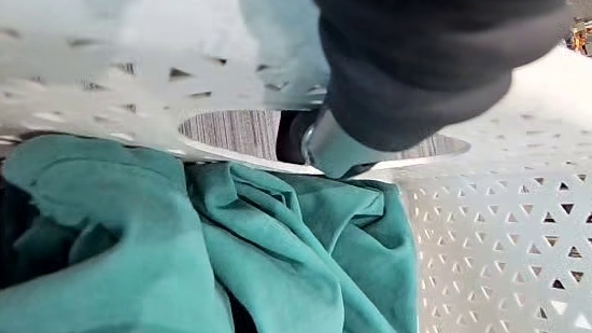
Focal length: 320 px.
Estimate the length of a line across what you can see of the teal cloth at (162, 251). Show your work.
True span ≈ 18.0 cm
Opposite edges: (17, 251), (413, 251)
Span in pixels = 413 - 17 = 396 px
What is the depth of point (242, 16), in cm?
6.2
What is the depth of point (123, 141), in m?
0.12
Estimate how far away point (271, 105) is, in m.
0.10
